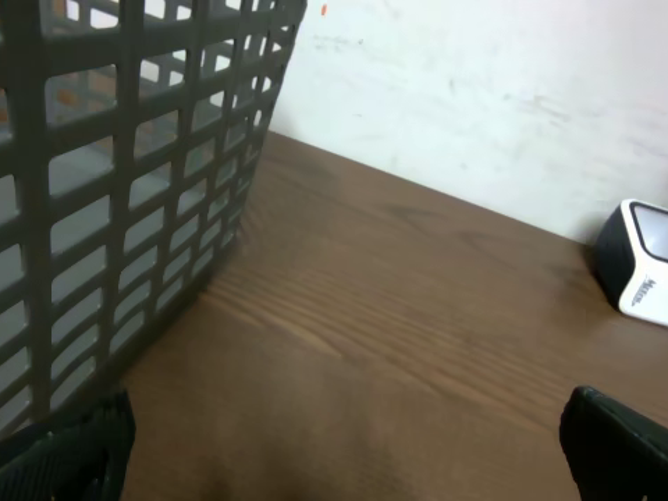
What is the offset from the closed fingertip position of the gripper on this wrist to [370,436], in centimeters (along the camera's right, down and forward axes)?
(2.2, 8.3, 18.8)

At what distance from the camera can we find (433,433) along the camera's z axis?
0.296m

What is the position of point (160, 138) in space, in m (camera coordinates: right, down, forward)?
(-0.068, -0.044, 0.180)

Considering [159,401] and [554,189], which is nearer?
[159,401]

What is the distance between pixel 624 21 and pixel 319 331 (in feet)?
1.517

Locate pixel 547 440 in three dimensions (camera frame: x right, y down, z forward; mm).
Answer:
(152, 135, 315)

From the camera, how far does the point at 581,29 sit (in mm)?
487

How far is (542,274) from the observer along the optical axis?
0.504 metres

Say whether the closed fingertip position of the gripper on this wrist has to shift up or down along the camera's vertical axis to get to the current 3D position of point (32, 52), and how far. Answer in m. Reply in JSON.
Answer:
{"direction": "up", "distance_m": 0.080}

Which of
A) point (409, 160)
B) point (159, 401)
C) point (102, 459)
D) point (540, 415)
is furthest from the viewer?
point (409, 160)

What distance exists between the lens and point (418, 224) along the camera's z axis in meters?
0.525

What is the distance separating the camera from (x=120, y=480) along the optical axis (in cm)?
9.7

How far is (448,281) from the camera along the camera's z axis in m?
0.446

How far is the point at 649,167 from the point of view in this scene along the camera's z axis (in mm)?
535

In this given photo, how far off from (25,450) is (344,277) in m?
0.343

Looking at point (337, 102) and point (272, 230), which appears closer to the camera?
point (272, 230)

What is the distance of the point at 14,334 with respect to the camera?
0.149 meters

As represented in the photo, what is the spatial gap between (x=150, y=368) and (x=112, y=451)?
0.666 ft

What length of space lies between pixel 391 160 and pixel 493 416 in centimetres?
38.6

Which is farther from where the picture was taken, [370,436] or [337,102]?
[337,102]

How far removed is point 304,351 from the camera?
1.071ft

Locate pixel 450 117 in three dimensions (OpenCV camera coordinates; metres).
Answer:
(0.148, -0.169, 0.570)

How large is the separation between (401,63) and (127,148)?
18.43 inches

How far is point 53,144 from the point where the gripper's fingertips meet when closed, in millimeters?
105

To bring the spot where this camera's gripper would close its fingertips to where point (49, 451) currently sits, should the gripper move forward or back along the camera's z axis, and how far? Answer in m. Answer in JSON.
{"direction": "back", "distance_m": 0.022}

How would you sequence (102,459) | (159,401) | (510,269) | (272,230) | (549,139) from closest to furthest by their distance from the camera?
(102,459) < (159,401) < (272,230) < (510,269) < (549,139)
